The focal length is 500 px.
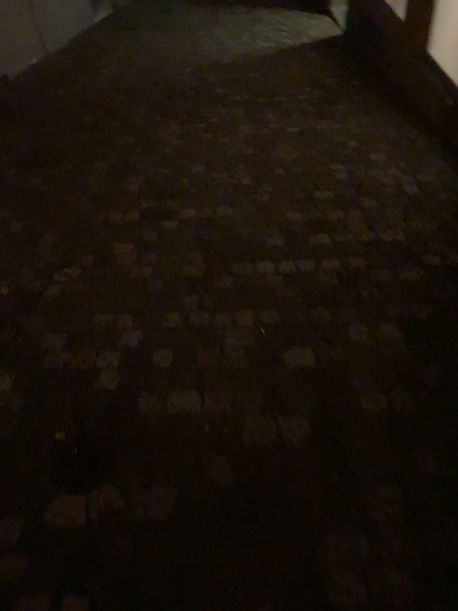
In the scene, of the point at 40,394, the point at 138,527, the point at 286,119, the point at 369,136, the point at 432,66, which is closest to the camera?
the point at 138,527

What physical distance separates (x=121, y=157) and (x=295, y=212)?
51.7 inches

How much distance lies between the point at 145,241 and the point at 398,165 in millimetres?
1485

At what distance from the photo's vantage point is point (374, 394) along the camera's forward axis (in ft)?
4.89

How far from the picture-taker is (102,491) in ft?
4.31

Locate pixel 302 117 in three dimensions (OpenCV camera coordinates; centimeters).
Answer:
(52, -126, 349)

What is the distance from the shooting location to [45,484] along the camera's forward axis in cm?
136

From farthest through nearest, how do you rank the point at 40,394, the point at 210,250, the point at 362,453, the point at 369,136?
the point at 369,136 > the point at 210,250 > the point at 40,394 > the point at 362,453

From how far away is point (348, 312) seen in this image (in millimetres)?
1790

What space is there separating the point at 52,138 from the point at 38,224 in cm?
119

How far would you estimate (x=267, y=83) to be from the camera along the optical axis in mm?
4301

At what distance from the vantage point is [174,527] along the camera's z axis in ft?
4.02

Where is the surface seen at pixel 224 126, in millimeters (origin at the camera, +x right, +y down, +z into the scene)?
(-25, -1180, 3445)

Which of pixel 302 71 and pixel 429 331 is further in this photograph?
pixel 302 71

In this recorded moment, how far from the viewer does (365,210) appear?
236 cm

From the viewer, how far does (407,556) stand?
3.66 feet

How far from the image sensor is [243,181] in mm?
2723

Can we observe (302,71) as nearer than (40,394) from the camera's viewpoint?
No

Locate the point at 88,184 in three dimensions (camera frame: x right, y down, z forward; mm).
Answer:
(-794, -655, 2863)

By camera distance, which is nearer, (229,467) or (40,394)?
(229,467)

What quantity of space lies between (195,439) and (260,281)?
2.50 feet

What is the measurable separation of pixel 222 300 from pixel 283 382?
0.47m

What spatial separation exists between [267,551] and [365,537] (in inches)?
9.0
